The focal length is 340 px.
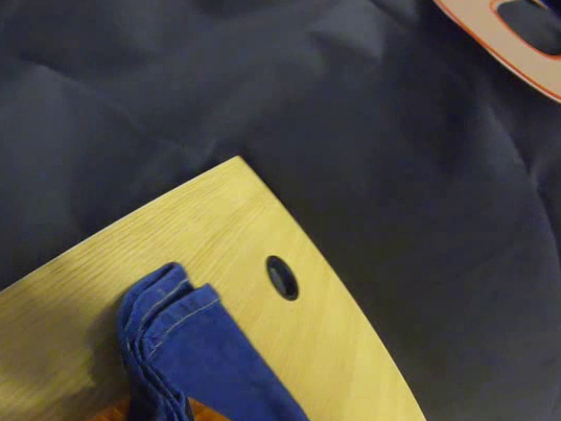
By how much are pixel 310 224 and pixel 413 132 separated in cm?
21.3

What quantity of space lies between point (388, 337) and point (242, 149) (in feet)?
1.372

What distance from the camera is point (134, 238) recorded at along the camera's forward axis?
0.723 feet

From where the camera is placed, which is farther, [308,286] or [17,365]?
[308,286]

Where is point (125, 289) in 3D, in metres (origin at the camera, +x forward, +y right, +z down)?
(0.184, -0.094, 0.055)

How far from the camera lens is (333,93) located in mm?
397

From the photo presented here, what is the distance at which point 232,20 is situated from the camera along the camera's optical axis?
0.341 m

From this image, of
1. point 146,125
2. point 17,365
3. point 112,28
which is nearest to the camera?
point 17,365

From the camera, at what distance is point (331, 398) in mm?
302

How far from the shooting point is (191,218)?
0.294 meters

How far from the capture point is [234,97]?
413 mm

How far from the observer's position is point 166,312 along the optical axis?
0.184 meters

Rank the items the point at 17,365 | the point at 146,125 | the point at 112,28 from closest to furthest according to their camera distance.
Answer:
the point at 17,365 < the point at 112,28 < the point at 146,125

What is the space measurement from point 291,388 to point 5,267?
21.70 inches

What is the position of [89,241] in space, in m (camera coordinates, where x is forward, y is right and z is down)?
(0.186, -0.121, 0.020)

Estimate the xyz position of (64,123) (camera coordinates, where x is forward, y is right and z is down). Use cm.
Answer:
(36.8, -27.3, -14.7)

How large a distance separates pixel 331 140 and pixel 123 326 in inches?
14.15

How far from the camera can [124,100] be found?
15.15 inches

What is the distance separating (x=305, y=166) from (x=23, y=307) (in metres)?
0.390

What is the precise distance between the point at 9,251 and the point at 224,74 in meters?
0.483

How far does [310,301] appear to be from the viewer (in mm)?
389

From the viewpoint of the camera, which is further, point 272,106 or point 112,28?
point 272,106

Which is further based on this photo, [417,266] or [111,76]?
[417,266]
